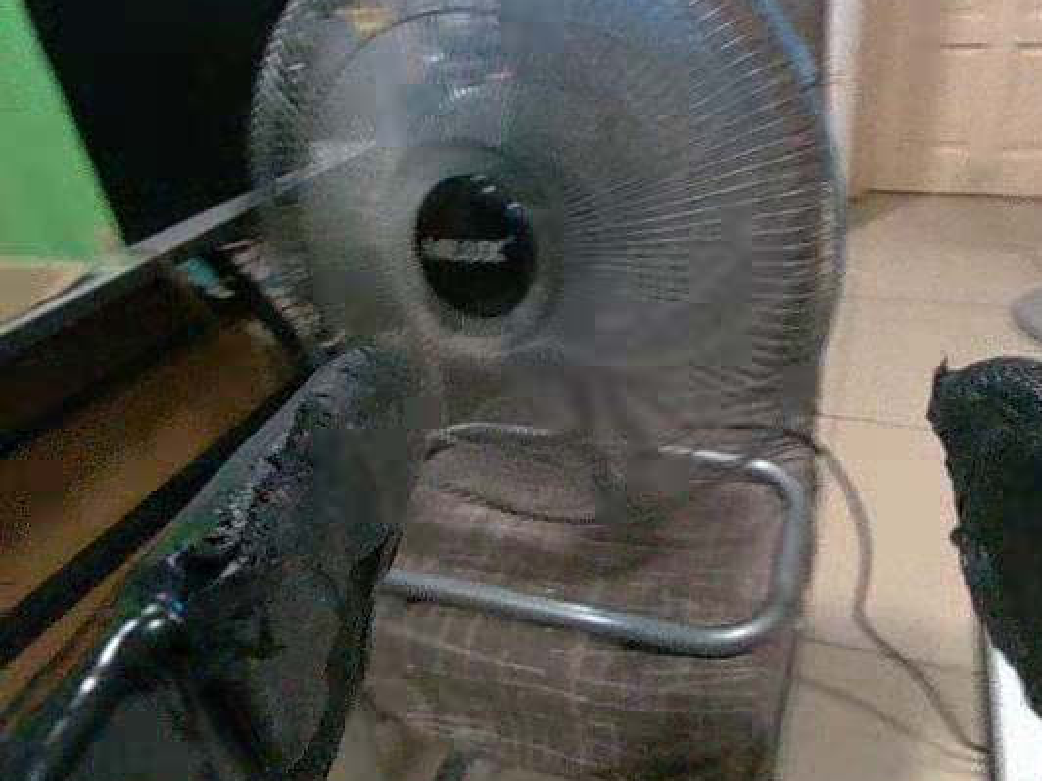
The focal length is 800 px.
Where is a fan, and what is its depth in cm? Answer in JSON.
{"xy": [545, 177], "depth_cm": 45.8}
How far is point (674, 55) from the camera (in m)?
0.43
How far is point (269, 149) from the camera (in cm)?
53.9
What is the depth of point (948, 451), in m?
0.10
